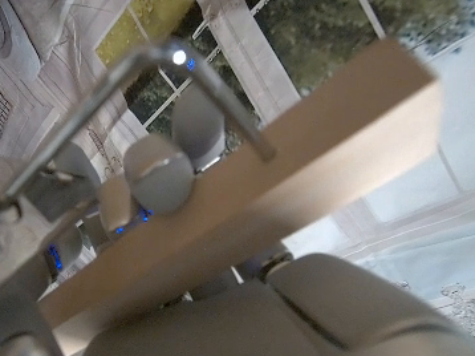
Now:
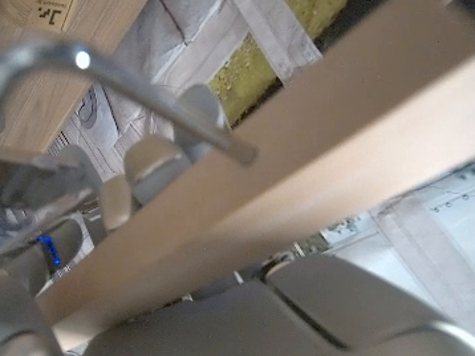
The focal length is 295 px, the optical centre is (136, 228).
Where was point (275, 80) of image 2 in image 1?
[194, 3]
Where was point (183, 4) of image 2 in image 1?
out of view
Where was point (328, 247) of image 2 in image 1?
hidden
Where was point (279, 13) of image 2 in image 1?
out of view
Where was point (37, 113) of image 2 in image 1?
out of view
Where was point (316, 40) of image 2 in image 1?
out of view
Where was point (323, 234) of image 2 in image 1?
hidden
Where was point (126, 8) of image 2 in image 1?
out of view
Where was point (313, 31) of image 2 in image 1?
out of view
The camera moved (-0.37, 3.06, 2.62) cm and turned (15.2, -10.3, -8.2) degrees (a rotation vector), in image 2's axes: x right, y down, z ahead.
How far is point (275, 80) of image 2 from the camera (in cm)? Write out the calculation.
Same point in image 1: (194, 3)
Lens distortion: small, but non-square pixels can throw off triangulation
Depth ~ 33.9 cm
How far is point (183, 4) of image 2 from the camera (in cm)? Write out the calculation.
Same point in image 1: out of view, so can't triangulate
Depth ~ 41.1 cm
